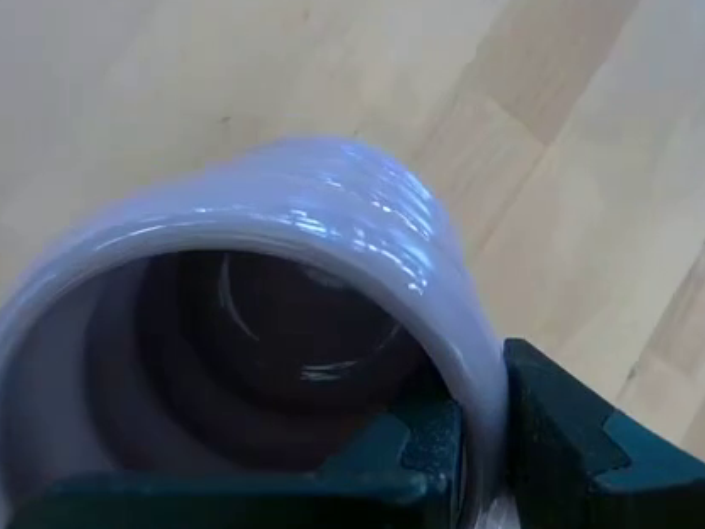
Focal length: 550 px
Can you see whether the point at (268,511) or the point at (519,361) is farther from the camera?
point at (519,361)
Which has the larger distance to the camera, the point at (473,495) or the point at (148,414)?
point at (148,414)
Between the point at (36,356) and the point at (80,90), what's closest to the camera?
point at (36,356)
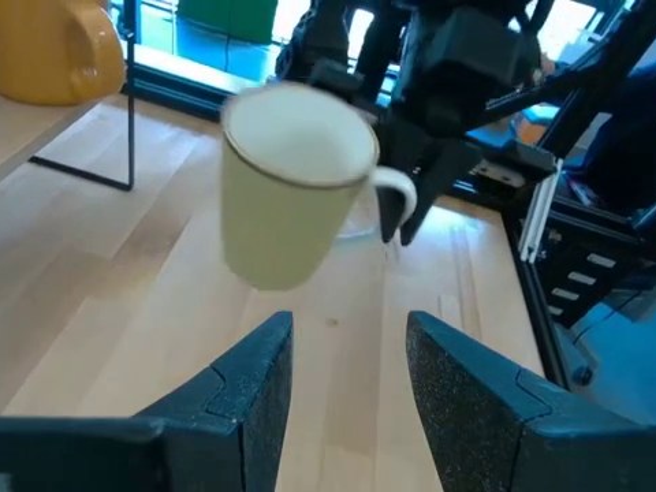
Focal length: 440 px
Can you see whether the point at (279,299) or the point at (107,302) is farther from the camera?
point at (279,299)
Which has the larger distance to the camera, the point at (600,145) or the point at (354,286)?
point at (600,145)
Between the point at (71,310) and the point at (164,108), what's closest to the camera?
point at (71,310)
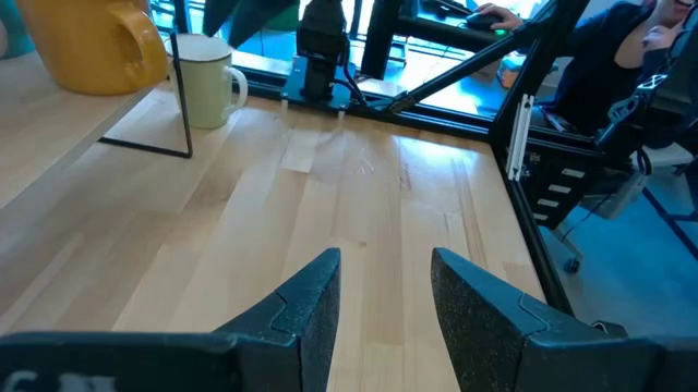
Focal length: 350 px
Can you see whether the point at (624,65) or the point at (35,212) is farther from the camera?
point at (624,65)
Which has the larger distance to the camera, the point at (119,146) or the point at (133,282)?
point at (119,146)
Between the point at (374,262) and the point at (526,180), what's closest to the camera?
point at (374,262)
